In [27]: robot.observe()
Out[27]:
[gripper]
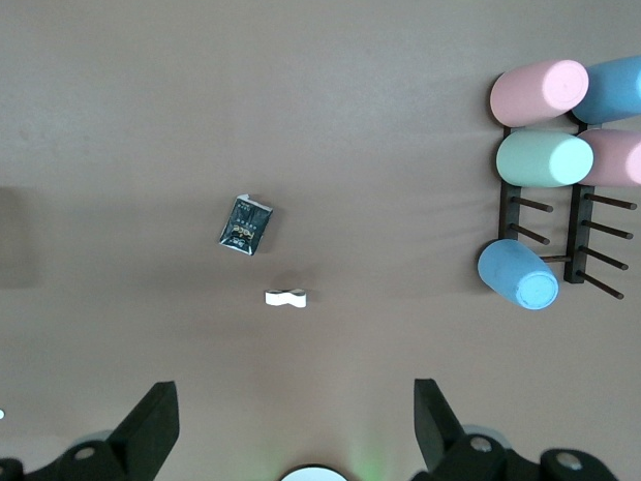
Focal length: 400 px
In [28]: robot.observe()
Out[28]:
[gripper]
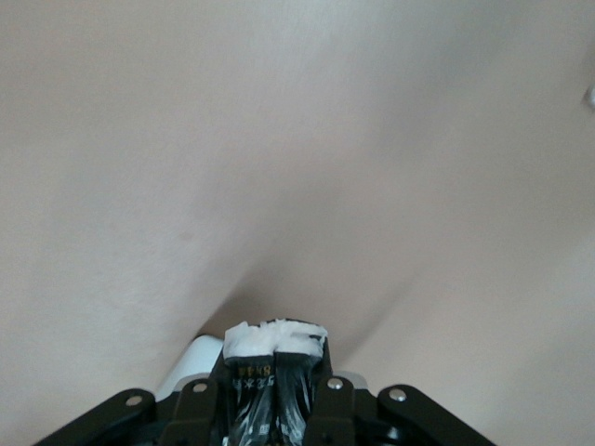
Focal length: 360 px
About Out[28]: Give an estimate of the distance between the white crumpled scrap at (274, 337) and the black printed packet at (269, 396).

2.1 centimetres.

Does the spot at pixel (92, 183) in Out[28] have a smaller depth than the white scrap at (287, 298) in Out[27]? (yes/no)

Yes.

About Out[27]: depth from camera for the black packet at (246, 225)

58.1 centimetres.

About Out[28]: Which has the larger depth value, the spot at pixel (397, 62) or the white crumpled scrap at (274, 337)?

The spot at pixel (397, 62).

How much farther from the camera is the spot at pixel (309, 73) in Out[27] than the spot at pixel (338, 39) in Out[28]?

25.6 centimetres.

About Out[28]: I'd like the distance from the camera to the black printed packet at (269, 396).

11.5 centimetres.

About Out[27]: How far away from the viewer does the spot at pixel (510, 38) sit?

55.8 centimetres.

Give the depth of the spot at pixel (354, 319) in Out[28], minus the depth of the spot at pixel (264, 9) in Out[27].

-14.4 centimetres.

